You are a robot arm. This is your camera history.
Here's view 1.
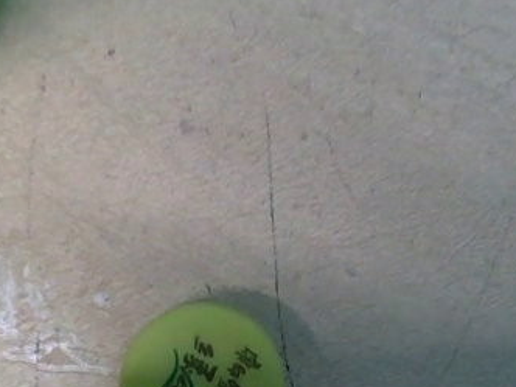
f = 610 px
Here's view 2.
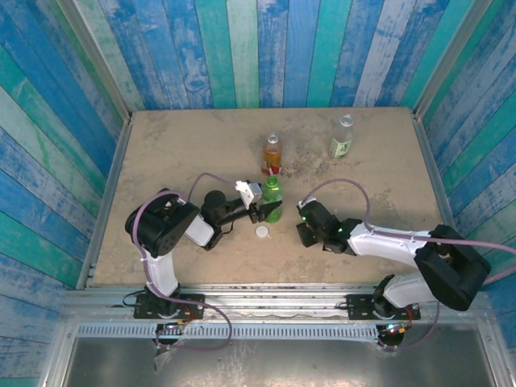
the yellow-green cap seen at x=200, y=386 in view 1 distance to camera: 10.5 cm.
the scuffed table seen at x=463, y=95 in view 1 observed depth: 13.0 cm.
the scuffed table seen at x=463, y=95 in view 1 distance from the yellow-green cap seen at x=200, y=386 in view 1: 7.9 cm.
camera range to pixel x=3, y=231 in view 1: 11.8 cm.
